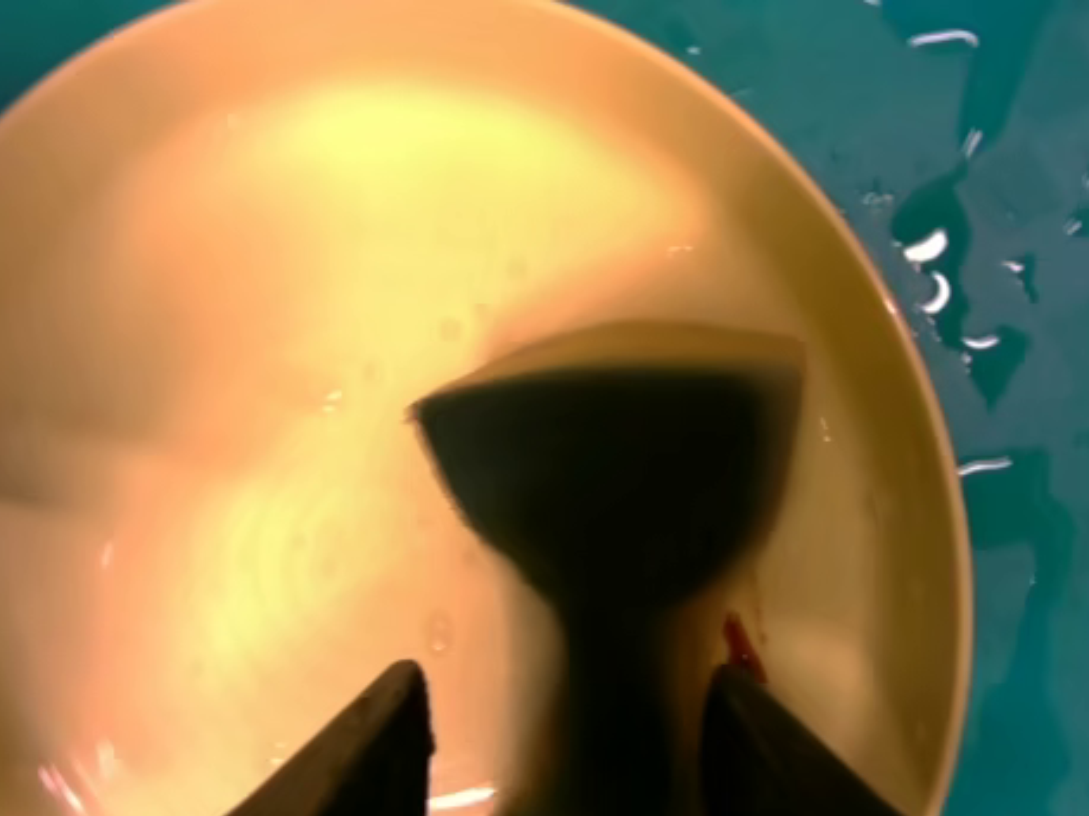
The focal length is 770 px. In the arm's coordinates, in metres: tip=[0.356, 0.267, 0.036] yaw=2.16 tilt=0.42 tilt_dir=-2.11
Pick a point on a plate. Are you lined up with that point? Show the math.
Plate: pixel (217, 309)
Where the gripper would land: (598, 629)
Error right in the image ≈ -0.071 m
Error up in the image ≈ 0.054 m
Image right, in the arm's axes = (cos(yaw), sin(yaw)) = (cos(2.16), sin(2.16)) = (-0.556, 0.831)
Image up, in the arm's axes = (-sin(yaw), cos(yaw)) = (-0.831, -0.556)
Move = error right · image right + error up · image up = -0.071 · (-0.556, 0.831) + 0.054 · (-0.831, -0.556) = (-0.005, -0.089) m
New position = tip + move = (0.356, 0.267) + (-0.005, -0.089) = (0.351, 0.178) m
Length of the move = √((-0.005)² + (-0.089)²) = 0.089 m
Lined up (within 0.02 m)? 0.089 ≥ 0.02, so no
